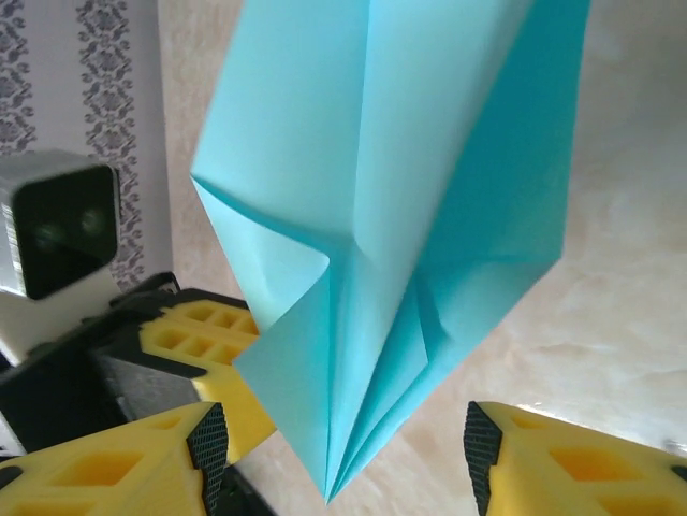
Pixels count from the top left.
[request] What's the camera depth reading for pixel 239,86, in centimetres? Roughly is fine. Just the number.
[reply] 12
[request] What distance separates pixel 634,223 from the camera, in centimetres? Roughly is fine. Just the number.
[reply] 15
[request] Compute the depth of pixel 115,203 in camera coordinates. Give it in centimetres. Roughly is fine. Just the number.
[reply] 16
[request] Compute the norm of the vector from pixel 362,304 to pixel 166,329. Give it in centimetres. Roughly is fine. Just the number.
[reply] 8
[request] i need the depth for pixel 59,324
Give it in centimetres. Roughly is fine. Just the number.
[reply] 16
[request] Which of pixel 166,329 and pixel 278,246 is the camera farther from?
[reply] pixel 166,329
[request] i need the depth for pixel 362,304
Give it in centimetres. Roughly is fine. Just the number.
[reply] 12
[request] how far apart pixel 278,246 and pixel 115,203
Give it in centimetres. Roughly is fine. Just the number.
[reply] 8
